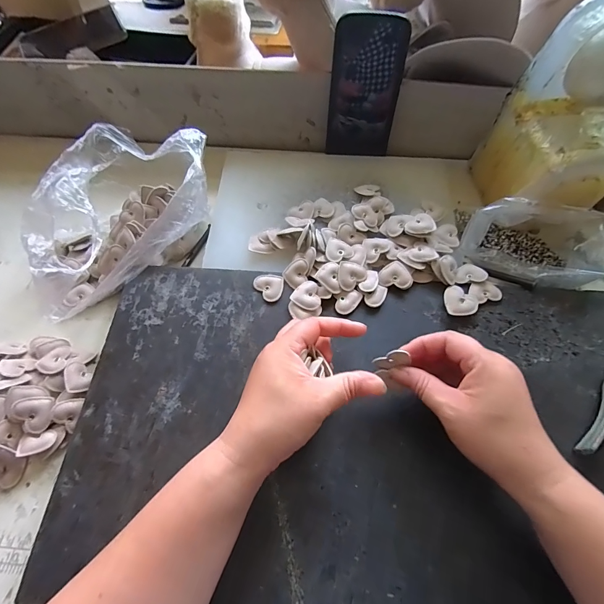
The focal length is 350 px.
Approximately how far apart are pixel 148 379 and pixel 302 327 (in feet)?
0.547

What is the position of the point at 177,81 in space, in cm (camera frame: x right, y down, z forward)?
(-16.1, -28.4, 44.1)

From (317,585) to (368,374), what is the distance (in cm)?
16.2

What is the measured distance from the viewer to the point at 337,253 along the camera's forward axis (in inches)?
14.93

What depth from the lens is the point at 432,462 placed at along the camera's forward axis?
0.994ft

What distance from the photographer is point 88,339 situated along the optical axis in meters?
0.383

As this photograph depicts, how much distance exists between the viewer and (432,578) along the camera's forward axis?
0.266m

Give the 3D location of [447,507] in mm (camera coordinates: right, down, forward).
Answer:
(120, 168, 288)

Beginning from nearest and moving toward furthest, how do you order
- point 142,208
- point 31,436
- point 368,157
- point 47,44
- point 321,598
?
point 321,598 → point 31,436 → point 142,208 → point 368,157 → point 47,44

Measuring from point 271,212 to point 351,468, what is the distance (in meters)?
0.296

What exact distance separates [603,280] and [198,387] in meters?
0.474

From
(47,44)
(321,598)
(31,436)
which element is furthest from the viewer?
(47,44)

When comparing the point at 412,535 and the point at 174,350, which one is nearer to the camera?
the point at 412,535

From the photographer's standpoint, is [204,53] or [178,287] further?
[204,53]

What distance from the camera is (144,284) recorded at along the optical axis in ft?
1.242

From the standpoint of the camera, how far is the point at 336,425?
31.6 centimetres

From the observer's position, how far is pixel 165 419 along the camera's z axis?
31.6 cm

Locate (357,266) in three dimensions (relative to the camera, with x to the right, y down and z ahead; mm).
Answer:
(59, -38, 372)

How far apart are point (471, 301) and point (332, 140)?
0.939ft

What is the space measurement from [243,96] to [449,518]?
523 mm

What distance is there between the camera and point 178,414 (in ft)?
1.045

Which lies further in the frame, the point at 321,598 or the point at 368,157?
the point at 368,157

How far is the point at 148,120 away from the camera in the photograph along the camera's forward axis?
1.600ft
